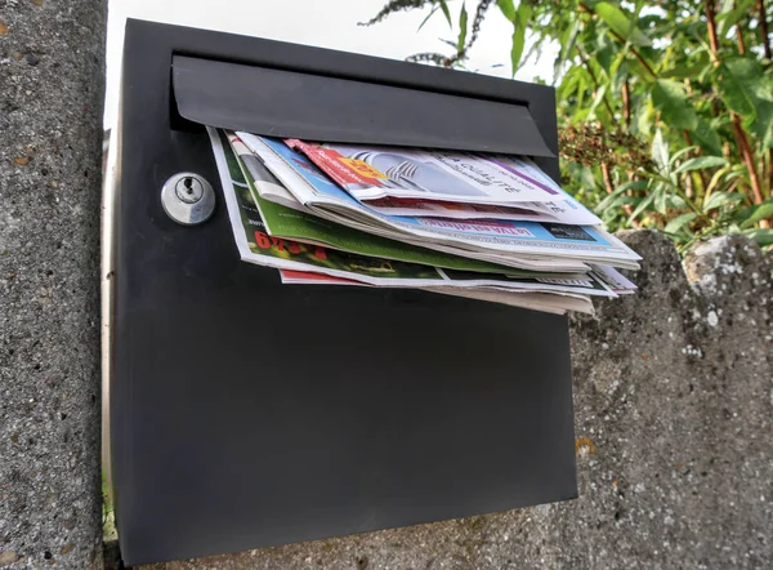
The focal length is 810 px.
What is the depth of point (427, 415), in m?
0.55
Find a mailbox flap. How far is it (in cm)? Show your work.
Pixel: (348, 110)
Edge pixels: (173, 87), (541, 136)
Span in the image = √((541 - 173)² + (136 - 87)²) = 371 px
True span ≈ 24.2 cm
Distance = focal length · true span / span in the image = 810 · 24.2 / 371 = 52.8 cm
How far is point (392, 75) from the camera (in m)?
0.56
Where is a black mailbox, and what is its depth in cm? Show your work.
Pixel: (313, 357)
Edge pixels: (228, 36), (371, 528)
Span in the image = √((371 - 228)² + (528 - 36)²) = 512 px
True span ≈ 32.7 cm
Distance = focal length · true span / span in the image = 810 · 32.7 / 512 = 51.7 cm
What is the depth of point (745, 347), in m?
0.75
